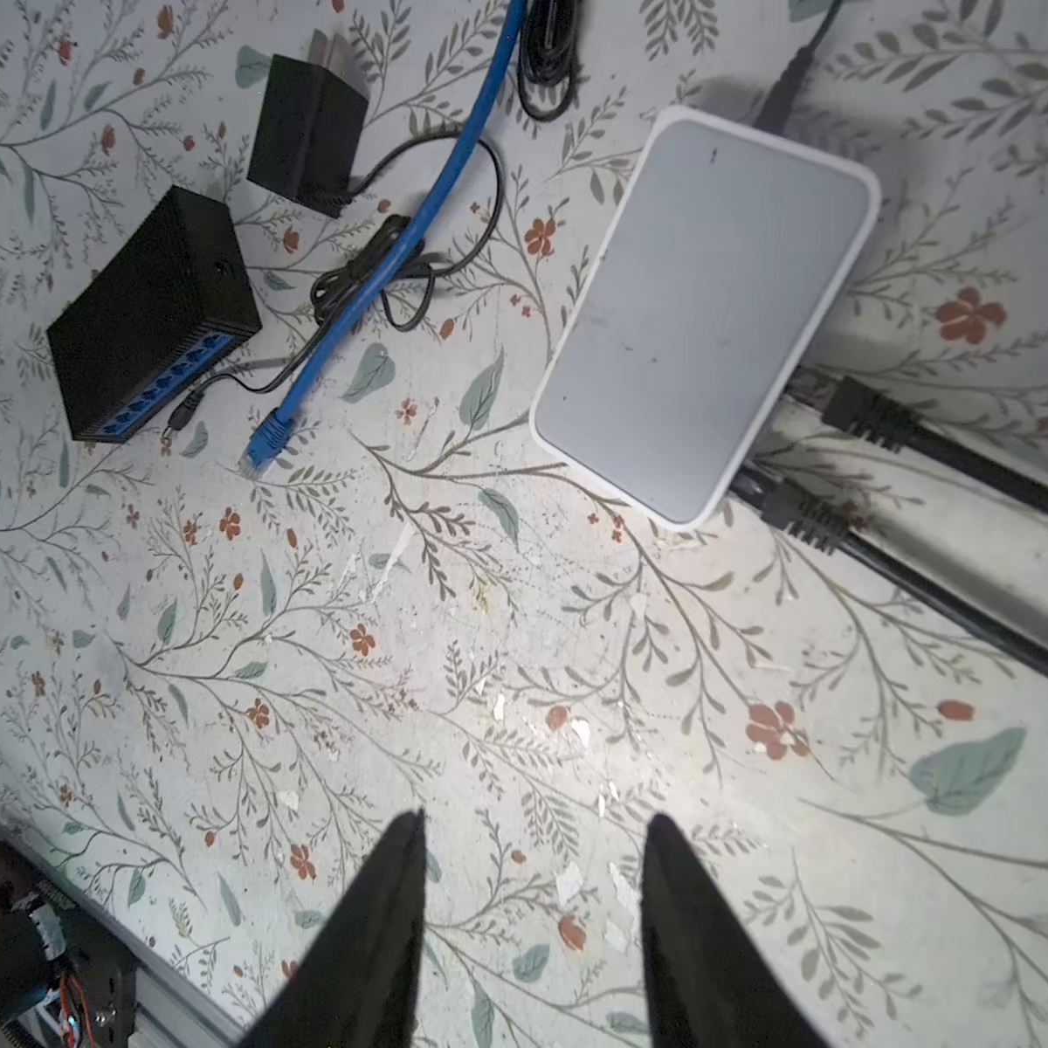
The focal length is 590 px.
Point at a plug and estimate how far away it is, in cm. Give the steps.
Location: (310, 125)
Edges: (261, 111), (359, 131)
Apparent size = √((359 - 261)² + (131 - 111)²) = 100 px
Actual size ≈ 4.1 cm
Depth = focal length × actual size / apparent size = 590 × 4.1 / 100 = 24.2 cm
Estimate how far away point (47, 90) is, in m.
0.38
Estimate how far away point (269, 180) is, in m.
0.25
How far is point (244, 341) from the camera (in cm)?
30.4
